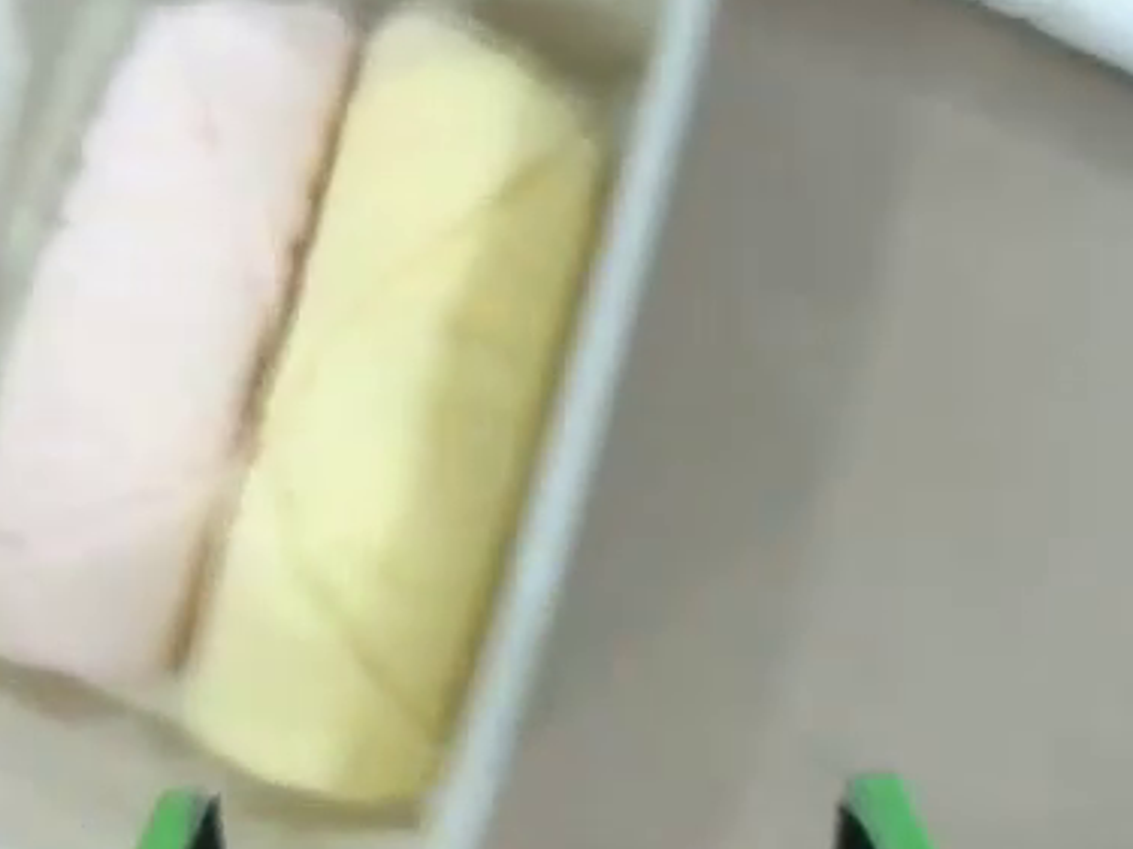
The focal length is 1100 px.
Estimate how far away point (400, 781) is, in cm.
29.9
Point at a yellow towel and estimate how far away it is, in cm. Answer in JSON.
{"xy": [400, 430], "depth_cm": 29.6}
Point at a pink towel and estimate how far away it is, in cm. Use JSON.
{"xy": [143, 339], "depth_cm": 30.3}
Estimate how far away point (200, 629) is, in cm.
31.3
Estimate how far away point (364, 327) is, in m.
0.298
